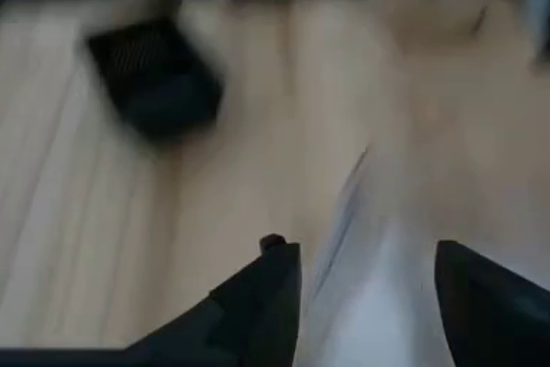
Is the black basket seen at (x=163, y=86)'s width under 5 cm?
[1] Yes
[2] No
[2] No
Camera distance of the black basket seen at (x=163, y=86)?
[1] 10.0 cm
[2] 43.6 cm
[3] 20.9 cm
[2] 43.6 cm
